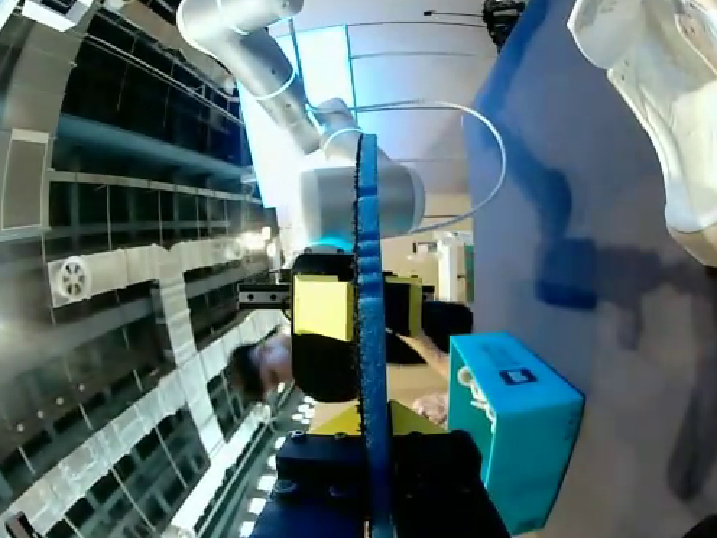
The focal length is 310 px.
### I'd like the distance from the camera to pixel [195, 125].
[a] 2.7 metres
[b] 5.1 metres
[b] 5.1 metres

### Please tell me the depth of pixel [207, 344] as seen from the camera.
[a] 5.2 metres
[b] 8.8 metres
[a] 5.2 metres

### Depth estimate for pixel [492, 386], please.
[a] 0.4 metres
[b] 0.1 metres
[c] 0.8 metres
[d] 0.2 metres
[a] 0.4 metres

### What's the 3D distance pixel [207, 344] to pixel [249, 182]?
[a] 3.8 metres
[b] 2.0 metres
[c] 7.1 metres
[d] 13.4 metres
[a] 3.8 metres

